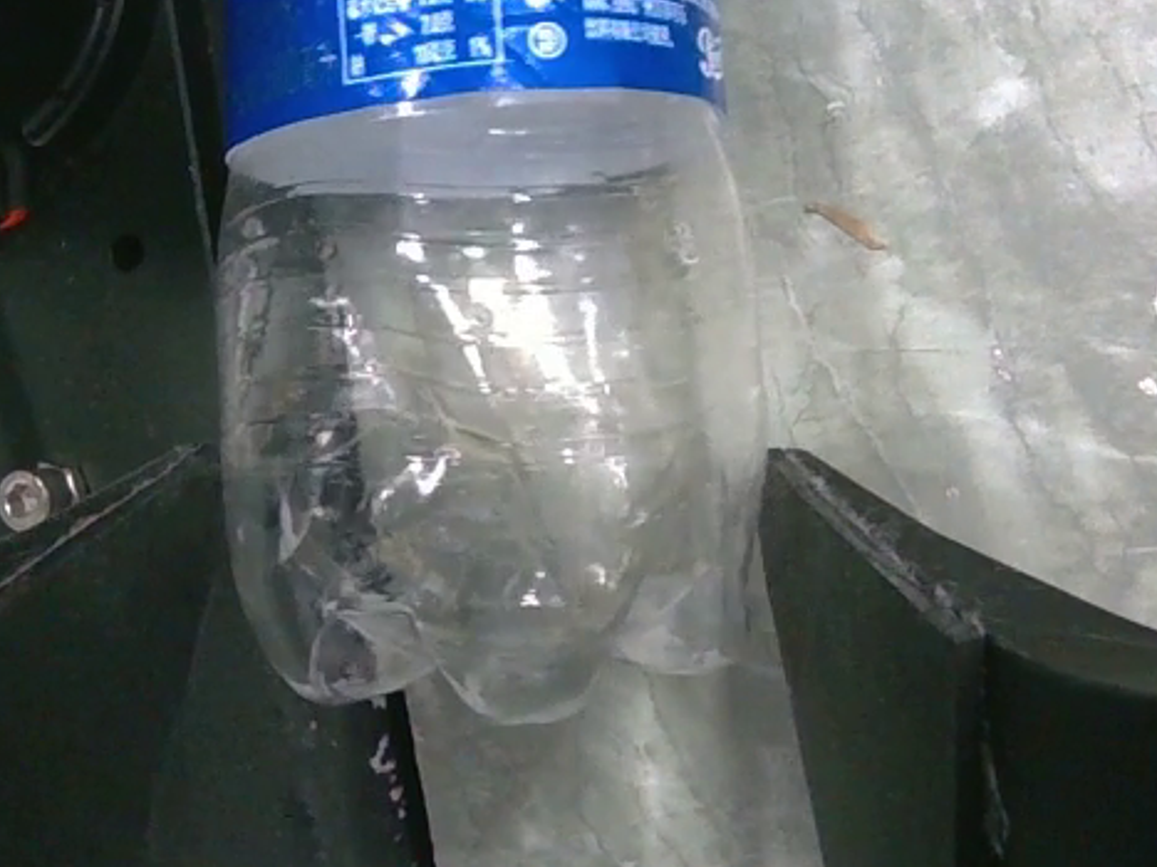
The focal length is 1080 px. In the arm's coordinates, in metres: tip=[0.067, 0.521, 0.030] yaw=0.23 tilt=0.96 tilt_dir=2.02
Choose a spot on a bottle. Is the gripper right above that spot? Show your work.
Bottle: pixel (489, 293)
Going straight down, the gripper lands at: (493, 474)
Offset right in the image ≈ 0.009 m
Offset up in the image ≈ 0.022 m
Image right, in the arm's axes = (cos(yaw), sin(yaw)) = (cos(0.23), sin(0.23)) = (0.974, 0.228)
Image up, in the arm's axes = (-sin(yaw), cos(yaw)) = (-0.228, 0.974)
Move = offset right × image right + offset up × image up = 0.009 × (0.974, 0.228) + 0.022 × (-0.228, 0.974) = (0.004, 0.023) m
New position = tip + move = (0.067, 0.521) + (0.004, 0.023) = (0.071, 0.544) m
Distance to move = √(0.004² + 0.023²) = 0.023 m
Lined up (within 0.02 m)? 0.023 ≥ 0.02, so no
